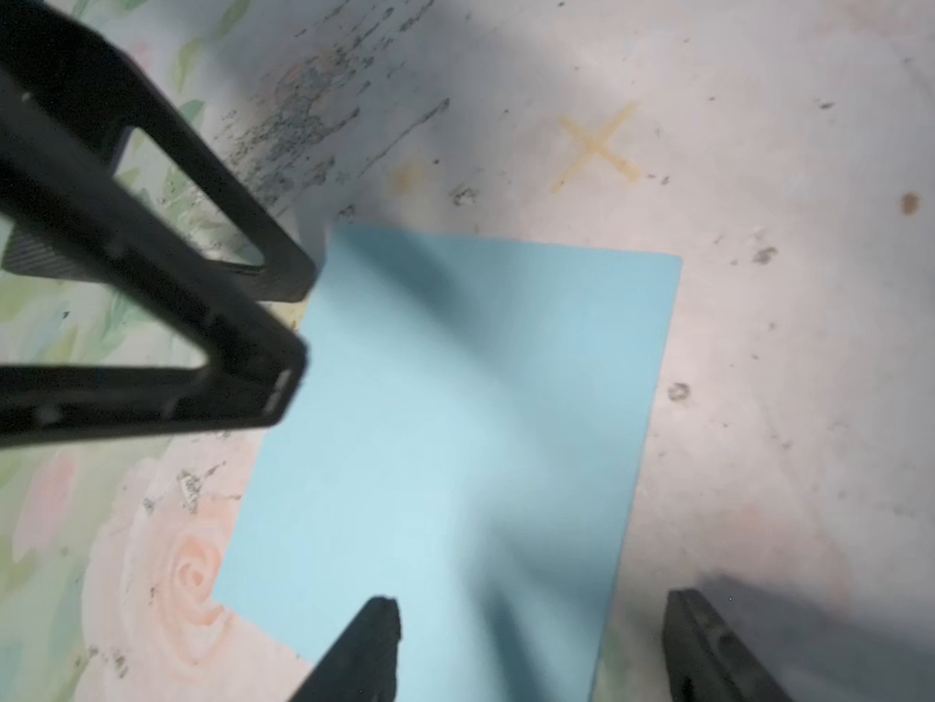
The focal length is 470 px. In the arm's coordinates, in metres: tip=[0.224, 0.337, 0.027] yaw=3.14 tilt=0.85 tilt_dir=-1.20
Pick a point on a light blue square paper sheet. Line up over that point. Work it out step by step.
Light blue square paper sheet: at (440, 489)
Going straight down, the gripper lands at: (548, 600)
Error right in the picture ≈ -0.030 m
Error up in the picture ≈ 0.023 m
Picture right, in the arm's axes = (cos(yaw), sin(yaw)) = (cos(3.14), sin(3.14)) = (-1.000, 0.002)
Picture up, in the arm's axes = (-sin(yaw), cos(yaw)) = (-0.002, -1.000)
Move = error right × picture right + error up × picture up = -0.030 × (-1.000, 0.002) + 0.023 × (-0.002, -1.000) = (0.030, -0.023) m
Target = tip + move = (0.224, 0.337) + (0.030, -0.023) = (0.254, 0.314) m
Length of the move = √(0.030² + (-0.023)²) = 0.038 m
Lined up before the move (within 0.02 m)? 0.038 ≥ 0.02, so no
